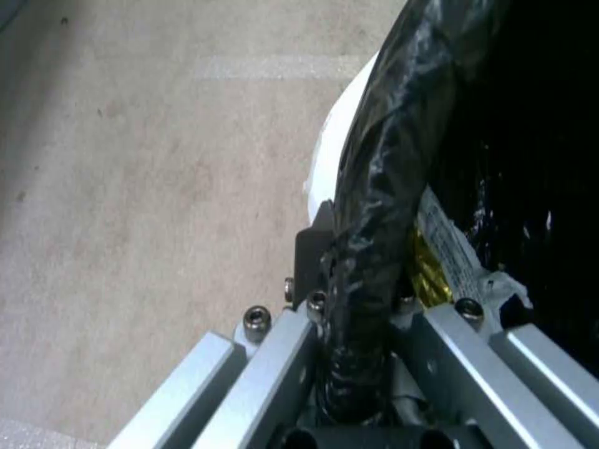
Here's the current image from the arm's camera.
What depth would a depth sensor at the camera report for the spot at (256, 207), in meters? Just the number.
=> 0.505
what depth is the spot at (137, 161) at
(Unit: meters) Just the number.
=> 0.563
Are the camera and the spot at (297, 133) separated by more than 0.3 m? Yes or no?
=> Yes
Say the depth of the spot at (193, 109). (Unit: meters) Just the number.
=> 0.588
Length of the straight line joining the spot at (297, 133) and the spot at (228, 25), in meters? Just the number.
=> 0.274
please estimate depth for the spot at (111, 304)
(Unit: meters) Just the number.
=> 0.481
